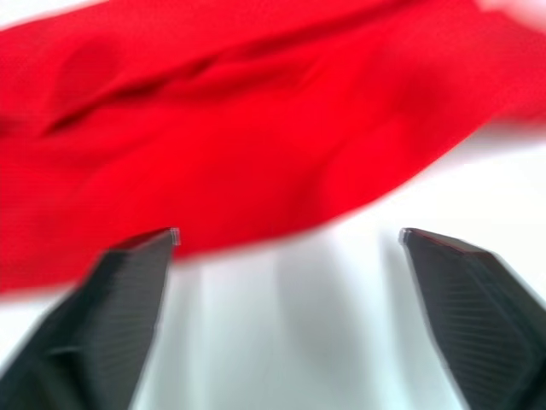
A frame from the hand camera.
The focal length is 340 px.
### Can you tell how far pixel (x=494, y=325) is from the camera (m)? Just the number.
0.063

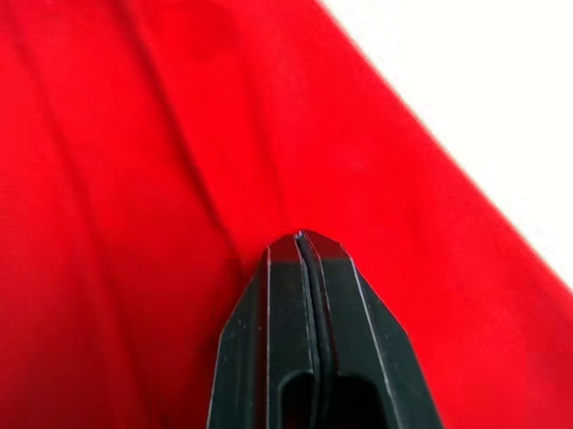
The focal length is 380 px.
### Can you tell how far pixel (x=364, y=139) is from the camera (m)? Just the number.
0.107

